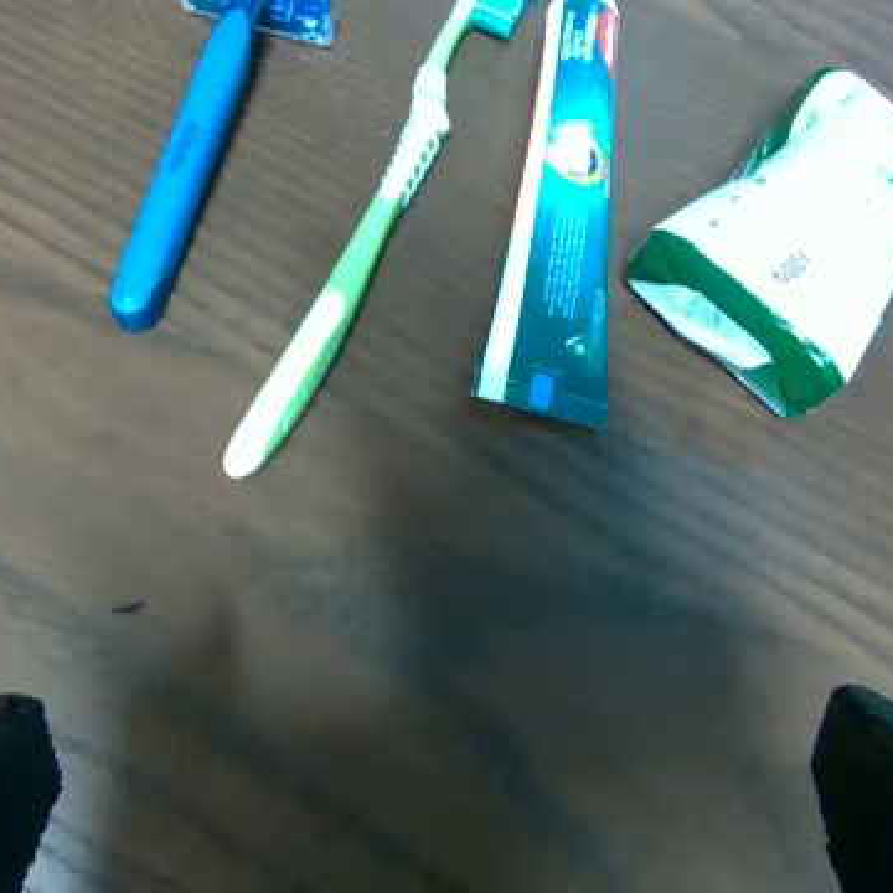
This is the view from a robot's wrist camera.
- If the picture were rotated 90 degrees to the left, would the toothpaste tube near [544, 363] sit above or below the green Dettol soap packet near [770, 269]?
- Below
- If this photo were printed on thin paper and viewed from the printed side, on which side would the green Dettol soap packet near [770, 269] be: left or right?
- Right
